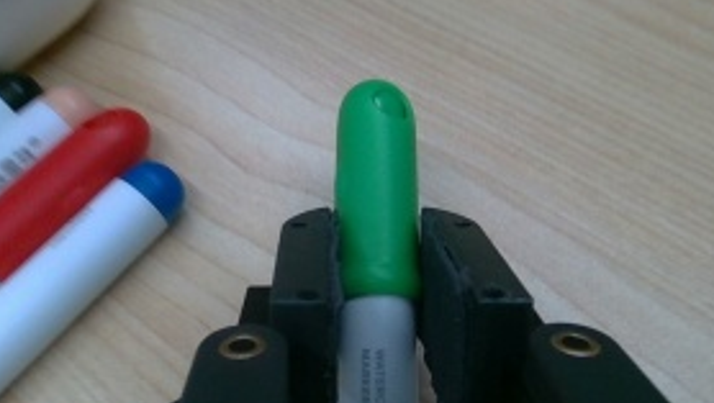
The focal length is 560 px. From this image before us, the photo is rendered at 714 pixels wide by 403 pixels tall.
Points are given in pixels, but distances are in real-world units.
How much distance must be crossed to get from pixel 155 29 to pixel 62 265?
81 mm

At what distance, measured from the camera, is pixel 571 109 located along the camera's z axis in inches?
5.90

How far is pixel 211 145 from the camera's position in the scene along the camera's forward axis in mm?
141

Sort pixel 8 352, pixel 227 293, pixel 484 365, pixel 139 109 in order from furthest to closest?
pixel 139 109, pixel 227 293, pixel 8 352, pixel 484 365

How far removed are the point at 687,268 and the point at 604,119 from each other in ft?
0.140

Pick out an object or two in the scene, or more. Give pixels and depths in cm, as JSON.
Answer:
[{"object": "green-capped marker", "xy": [378, 183], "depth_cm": 9.8}]

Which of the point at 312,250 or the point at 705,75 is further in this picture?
the point at 705,75

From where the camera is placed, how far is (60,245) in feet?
0.361

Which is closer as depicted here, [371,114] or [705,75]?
[371,114]

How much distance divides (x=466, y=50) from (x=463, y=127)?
2.7 centimetres

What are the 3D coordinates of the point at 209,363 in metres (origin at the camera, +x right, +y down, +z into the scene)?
(-0.017, 0.019, 0.063)

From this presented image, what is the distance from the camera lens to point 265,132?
0.470 feet

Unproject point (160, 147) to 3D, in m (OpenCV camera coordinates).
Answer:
(-0.050, -0.014, 0.140)

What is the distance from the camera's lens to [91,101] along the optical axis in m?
0.133

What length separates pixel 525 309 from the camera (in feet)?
0.232

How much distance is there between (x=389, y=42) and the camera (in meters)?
0.160

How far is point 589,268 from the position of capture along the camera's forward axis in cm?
12.8

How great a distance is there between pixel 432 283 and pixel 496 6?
11.2 cm
